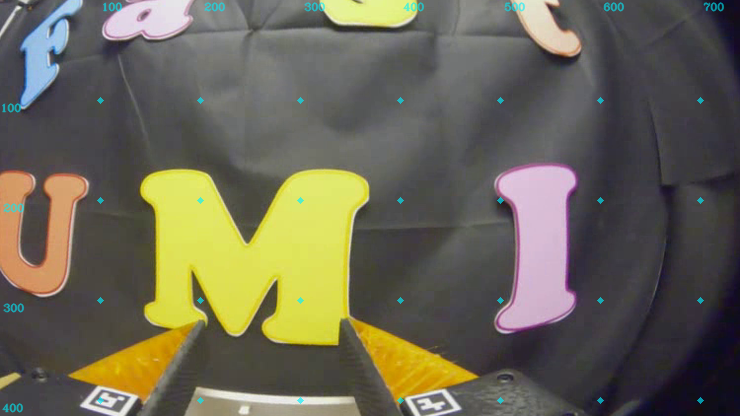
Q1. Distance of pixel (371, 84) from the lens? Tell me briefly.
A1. Approximately 48.7 centimetres.

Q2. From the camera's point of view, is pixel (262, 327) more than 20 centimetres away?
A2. yep

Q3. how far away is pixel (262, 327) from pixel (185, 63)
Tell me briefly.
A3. Best guess: 54.0 centimetres.

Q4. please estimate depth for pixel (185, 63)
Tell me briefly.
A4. Looks like 43.8 centimetres.

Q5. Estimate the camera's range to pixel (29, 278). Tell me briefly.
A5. It's about 33.9 centimetres away.

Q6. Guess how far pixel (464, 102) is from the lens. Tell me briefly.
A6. Pixel (464, 102) sits about 49.9 centimetres away.

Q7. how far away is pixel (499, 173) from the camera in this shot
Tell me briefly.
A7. Somewhere near 48.6 centimetres.

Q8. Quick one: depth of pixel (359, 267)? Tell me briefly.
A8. 45.9 centimetres from the camera.

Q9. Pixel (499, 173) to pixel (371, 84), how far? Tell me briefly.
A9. Approximately 26.8 centimetres.

